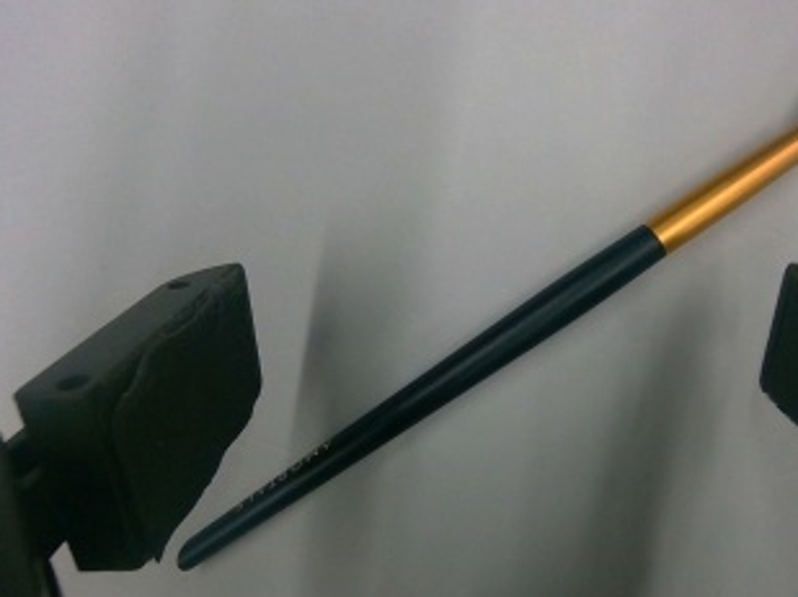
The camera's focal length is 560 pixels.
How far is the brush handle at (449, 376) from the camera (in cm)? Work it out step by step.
Actual size ≈ 11.4 cm
Edges: (178, 558), (657, 238)
Size in the image = √((657 - 178)² + (558 - 238)²) = 576 px
Depth = focal length · actual size / size in the image = 560 · 11.4 / 576 = 11.1 cm
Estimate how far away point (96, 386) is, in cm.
5.9
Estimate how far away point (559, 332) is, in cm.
11.2
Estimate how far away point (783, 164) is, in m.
0.105
